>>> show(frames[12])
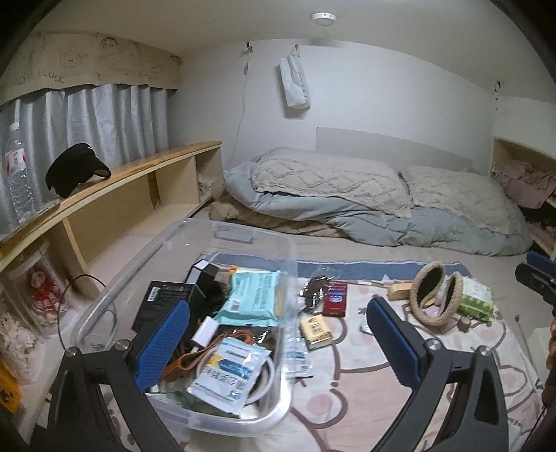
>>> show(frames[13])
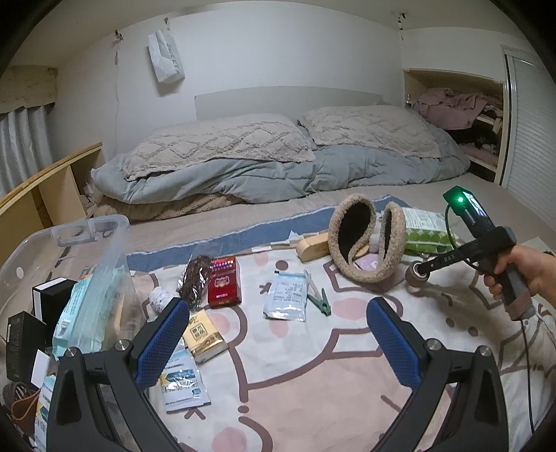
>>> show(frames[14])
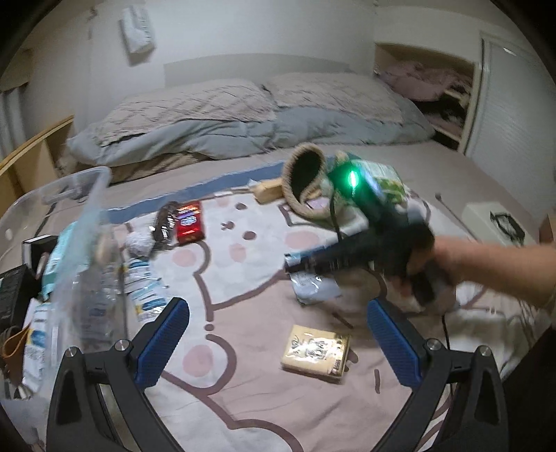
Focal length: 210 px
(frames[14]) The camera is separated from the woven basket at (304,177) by 463 millimeters.
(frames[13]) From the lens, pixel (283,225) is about 527 millimeters away.
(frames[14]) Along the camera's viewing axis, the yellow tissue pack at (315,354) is 216 millimeters out.
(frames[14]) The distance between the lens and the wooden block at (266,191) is 453 millimeters.
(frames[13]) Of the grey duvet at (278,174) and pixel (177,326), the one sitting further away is the grey duvet at (278,174).
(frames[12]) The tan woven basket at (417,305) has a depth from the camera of 444 millimeters.
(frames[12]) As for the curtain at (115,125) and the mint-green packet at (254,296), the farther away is the curtain.
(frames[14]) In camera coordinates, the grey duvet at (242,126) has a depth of 671 millimeters.
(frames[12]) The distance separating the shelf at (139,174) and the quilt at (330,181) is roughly 708 millimeters.
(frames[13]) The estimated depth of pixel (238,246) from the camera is 463 millimeters.
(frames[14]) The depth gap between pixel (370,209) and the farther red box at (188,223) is 208 millimeters.
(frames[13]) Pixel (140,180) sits 587 millimeters from the camera.
